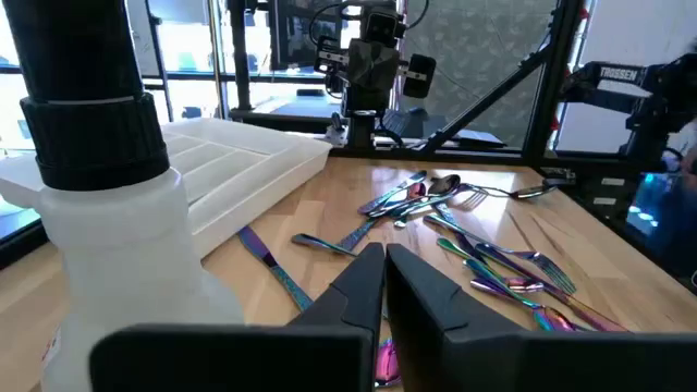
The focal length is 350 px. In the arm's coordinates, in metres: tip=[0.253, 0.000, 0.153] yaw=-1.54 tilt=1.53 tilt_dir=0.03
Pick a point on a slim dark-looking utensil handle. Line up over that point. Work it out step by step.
Slim dark-looking utensil handle: at (281, 273)
Going straight down, the gripper lands: below the image
Gap right in the image ≈ -0.084 m
Gap up in the image ≈ 0.228 m
Image right, in the arm's axes = (cos(yaw), sin(yaw)) = (cos(-1.54), sin(-1.54)) = (0.031, -1.000)
Image up, in the arm's axes = (-sin(yaw), cos(yaw)) = (1.000, 0.031)
Move = gap right × image right + gap up × image up = -0.084 × (0.031, -1.000) + 0.228 × (1.000, 0.031) = (0.225, 0.091) m
Goal = tip + move = (0.253, 0.000) + (0.225, 0.091) = (0.478, 0.091) m
Length of the move = √(0.225² + 0.091²) = 0.243 m
Lined up before the move (within 0.02 m)? 0.243 ≥ 0.02, so no
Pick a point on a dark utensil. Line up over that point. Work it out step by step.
Dark utensil: at (251, 240)
Going straight down, the gripper lands: below the image
Gap right in the image ≈ -0.134 m
Gap up in the image ≈ 0.294 m
Image right, in the arm's axes = (cos(yaw), sin(yaw)) = (cos(-1.54), sin(-1.54)) = (0.031, -1.000)
Image up, in the arm's axes = (-sin(yaw), cos(yaw)) = (1.000, 0.031)
Move = gap right × image right + gap up × image up = -0.134 × (0.031, -1.000) + 0.294 × (1.000, 0.031) = (0.290, 0.143) m
Goal = tip + move = (0.253, 0.000) + (0.290, 0.143) = (0.543, 0.143) m
Length of the move = √(0.290² + 0.143²) = 0.323 m
Lined up before the move (within 0.02 m)? 0.323 ≥ 0.02, so no
